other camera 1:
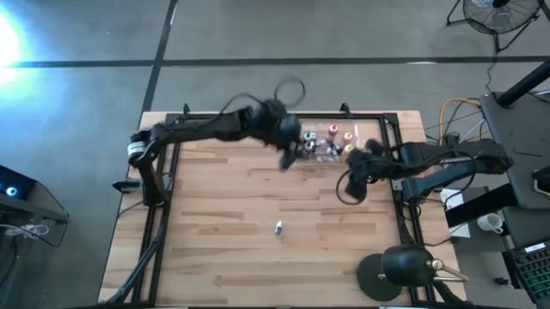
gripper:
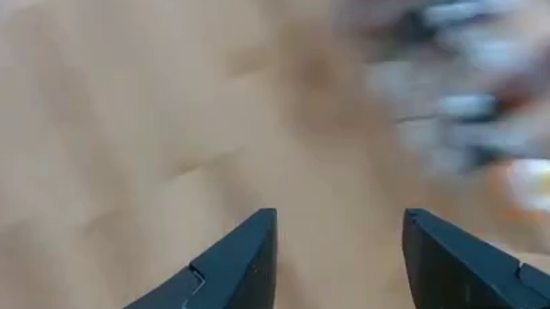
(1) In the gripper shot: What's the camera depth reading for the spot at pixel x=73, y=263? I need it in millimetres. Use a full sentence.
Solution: The estimated depth of the spot at pixel x=73, y=263 from the camera is 283 mm.
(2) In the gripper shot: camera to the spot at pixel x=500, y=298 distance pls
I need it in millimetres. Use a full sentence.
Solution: The distance between the lens and the spot at pixel x=500, y=298 is 63 mm.
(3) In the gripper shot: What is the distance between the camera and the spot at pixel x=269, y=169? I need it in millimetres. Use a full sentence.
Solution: The range from the camera to the spot at pixel x=269, y=169 is 306 mm.
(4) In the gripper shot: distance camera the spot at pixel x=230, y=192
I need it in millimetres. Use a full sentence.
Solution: The photo places the spot at pixel x=230, y=192 at a depth of 300 mm.
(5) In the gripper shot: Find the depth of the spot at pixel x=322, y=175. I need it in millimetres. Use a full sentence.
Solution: Looking through the camera, the spot at pixel x=322, y=175 is about 308 mm away.
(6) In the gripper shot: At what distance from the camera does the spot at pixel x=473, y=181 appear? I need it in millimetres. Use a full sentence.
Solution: Relative to the camera, the spot at pixel x=473, y=181 sits at a depth of 305 mm.
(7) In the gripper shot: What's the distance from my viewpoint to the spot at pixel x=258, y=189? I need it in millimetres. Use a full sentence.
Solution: The distance between the lens and the spot at pixel x=258, y=189 is 302 mm.
